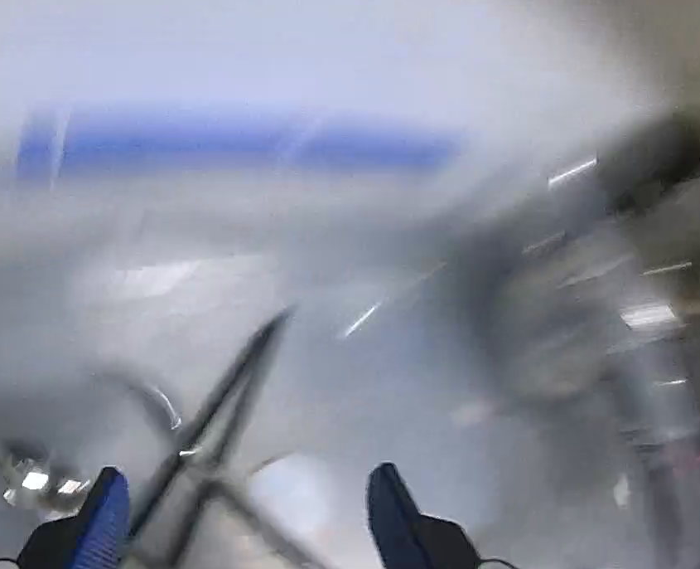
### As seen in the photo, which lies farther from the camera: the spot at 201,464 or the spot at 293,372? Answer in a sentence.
Ranking the spot at 201,464 and the spot at 293,372 by depth, the farther comes out as the spot at 293,372.

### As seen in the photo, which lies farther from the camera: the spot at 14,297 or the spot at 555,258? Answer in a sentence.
Ranking the spot at 14,297 and the spot at 555,258 by depth, the farther comes out as the spot at 555,258.

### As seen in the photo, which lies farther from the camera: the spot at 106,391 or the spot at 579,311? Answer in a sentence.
Ranking the spot at 106,391 and the spot at 579,311 by depth, the farther comes out as the spot at 579,311.

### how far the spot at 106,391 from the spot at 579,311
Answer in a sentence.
The direct distance between the spot at 106,391 and the spot at 579,311 works out to 0.324 meters.

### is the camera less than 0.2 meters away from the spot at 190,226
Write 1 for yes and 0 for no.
0

